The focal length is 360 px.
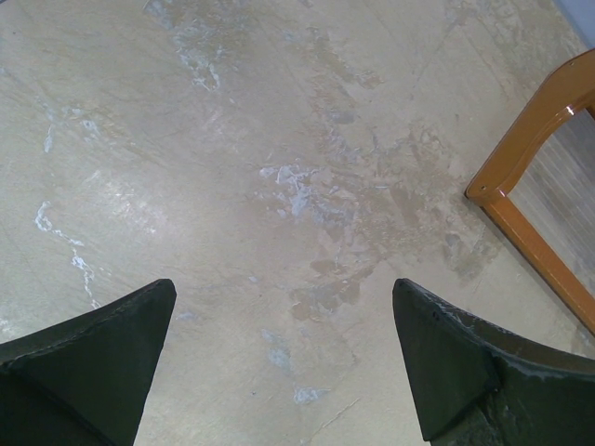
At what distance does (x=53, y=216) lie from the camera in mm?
226

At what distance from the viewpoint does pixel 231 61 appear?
0.27 m

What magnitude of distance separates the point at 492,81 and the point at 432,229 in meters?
0.16

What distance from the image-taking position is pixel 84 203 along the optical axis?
9.11 inches

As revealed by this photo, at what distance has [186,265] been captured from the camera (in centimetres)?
24.9

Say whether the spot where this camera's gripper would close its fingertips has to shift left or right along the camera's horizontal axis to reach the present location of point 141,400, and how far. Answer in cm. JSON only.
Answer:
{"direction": "left", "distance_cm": 4.4}

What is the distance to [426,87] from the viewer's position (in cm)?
31.7

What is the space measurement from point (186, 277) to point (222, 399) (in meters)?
0.09

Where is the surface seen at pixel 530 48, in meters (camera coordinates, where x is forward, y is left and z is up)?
(0.358, -0.228, 0.178)

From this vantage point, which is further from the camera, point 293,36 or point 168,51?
point 293,36

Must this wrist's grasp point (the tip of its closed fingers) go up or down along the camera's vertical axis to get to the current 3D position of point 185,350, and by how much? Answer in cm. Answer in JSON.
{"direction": "down", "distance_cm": 6.0}

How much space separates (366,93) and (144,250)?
0.21 meters

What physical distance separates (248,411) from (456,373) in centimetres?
20.8

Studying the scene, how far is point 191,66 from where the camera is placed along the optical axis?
0.26 m

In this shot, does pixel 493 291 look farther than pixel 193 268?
Yes

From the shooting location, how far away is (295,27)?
282 mm

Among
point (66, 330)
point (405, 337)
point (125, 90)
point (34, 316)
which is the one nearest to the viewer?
point (66, 330)

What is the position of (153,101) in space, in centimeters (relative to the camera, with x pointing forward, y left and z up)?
(24.7, 10.2, 8.6)

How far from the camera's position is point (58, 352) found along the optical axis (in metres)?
0.08

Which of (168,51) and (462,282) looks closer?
(168,51)

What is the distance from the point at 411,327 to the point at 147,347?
0.294 feet

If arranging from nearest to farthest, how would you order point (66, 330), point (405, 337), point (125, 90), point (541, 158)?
point (66, 330), point (405, 337), point (125, 90), point (541, 158)

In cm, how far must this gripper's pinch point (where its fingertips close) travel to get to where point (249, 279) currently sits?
11.8

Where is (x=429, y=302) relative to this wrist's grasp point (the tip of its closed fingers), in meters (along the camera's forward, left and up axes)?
(-0.036, -0.048, 0.001)

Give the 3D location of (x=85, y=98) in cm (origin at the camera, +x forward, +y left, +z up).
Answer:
(23.4, 14.2, 8.4)

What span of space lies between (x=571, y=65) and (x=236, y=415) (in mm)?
430

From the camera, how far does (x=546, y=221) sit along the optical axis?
352 mm
